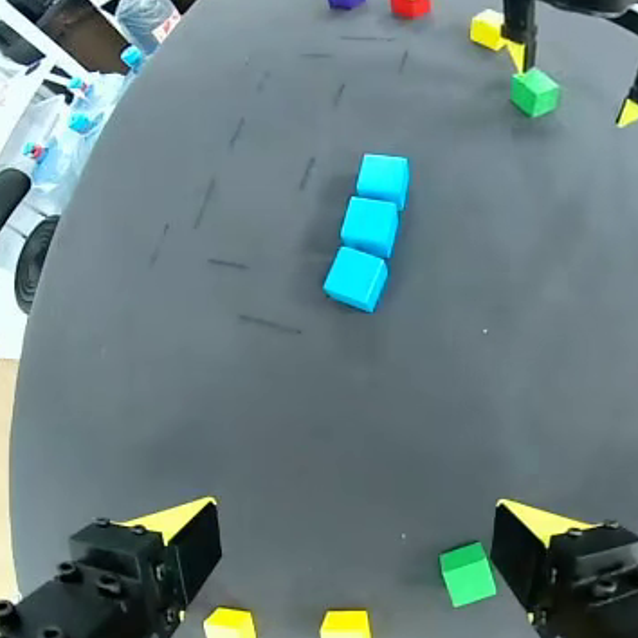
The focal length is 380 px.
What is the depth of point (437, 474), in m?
0.244
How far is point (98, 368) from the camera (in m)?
0.291
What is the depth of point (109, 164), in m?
0.308
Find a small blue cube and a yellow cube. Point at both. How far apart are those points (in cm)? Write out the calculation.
Small blue cube: pixel (355, 282), depth ≈ 23.1 cm
Yellow cube: pixel (346, 637), depth ≈ 21.3 cm
Gap across the image ≈ 23.8 cm
Depth gap = 23.1 − 21.3 = 1.8 cm
Distance = √(gap across the image² + depth gap²) = √(23.8² + 1.8²) = 23.9 cm
